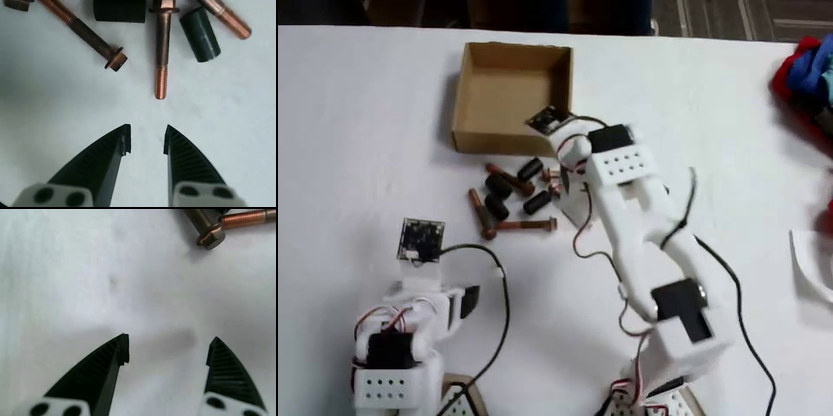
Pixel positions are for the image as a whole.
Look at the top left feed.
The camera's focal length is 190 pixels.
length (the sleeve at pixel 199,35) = 3.6 centimetres
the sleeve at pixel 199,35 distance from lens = 13.6 centimetres
